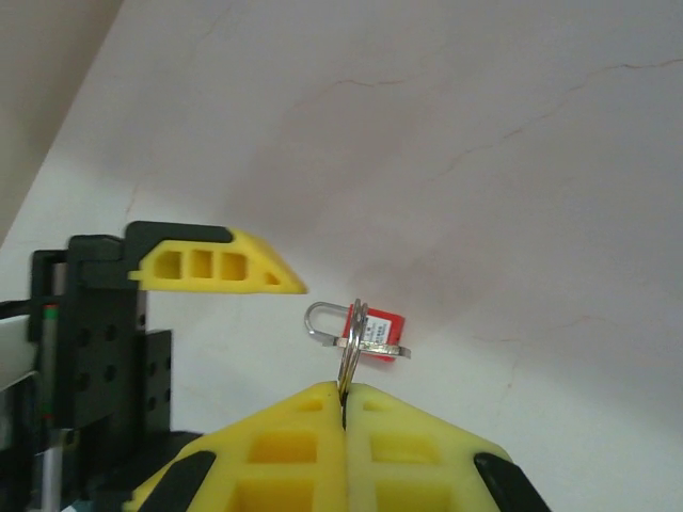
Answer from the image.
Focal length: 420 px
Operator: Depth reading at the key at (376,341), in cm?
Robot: About 35.0cm.
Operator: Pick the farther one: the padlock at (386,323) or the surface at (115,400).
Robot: The padlock at (386,323).
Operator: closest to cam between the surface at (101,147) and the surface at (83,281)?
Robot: The surface at (83,281).
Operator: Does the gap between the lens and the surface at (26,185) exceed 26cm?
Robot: Yes.
